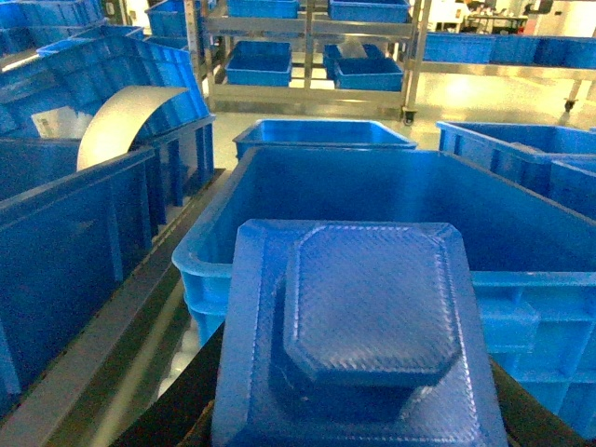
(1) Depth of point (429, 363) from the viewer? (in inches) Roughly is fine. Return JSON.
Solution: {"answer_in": 2}
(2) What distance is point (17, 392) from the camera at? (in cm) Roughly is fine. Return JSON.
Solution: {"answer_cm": 31}
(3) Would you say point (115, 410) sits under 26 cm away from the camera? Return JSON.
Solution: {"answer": false}
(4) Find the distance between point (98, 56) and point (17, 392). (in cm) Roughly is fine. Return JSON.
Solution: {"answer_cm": 49}
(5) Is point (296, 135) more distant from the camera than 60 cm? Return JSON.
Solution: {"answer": true}
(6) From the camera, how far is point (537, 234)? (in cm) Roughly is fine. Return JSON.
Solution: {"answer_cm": 37}
